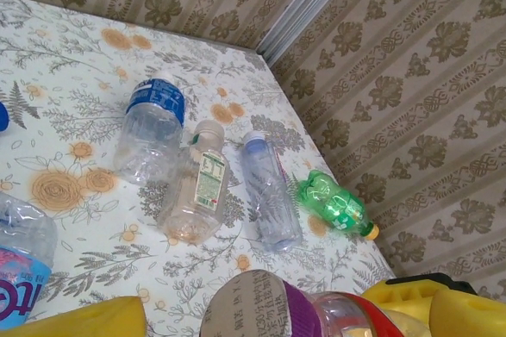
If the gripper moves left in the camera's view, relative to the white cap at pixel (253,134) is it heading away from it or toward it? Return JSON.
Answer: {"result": "toward it"}
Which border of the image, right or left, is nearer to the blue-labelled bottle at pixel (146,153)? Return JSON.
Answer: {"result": "left"}
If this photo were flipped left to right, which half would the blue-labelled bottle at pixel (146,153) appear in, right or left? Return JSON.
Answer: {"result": "right"}
